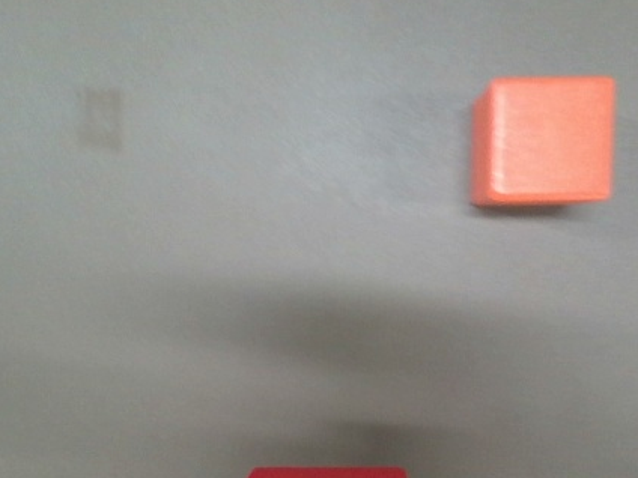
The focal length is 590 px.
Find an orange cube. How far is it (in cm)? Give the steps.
Location: (542, 128)
Edge pixels: (543, 77), (543, 205)
Apparent span = 205 - 77 = 128 px
Actual span ~ 5.1 cm
Distance = focal length * actual span / apparent span = 590 * 5.1 / 128 = 23.5 cm
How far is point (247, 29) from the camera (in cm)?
28.1
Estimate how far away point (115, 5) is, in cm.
28.1
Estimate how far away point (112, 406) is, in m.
0.313
